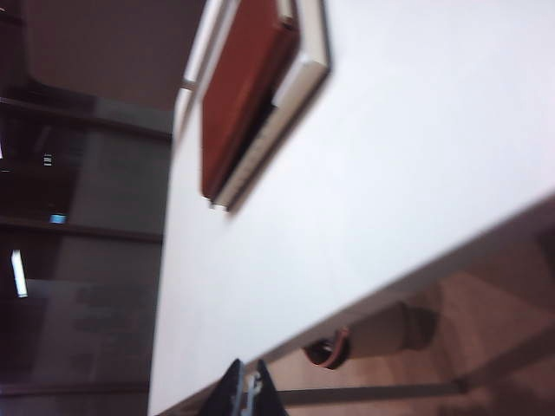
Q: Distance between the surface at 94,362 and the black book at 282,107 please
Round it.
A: Best guess: 2.78 metres.
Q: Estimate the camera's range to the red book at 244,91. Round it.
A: The depth is 0.33 metres.
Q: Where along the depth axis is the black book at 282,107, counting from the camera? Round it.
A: 0.32 metres.
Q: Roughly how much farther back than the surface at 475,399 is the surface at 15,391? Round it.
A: Depth difference is 1.37 metres.
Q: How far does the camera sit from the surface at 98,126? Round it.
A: I'd say 3.44 metres.
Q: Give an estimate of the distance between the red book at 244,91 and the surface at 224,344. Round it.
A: ~0.26 metres
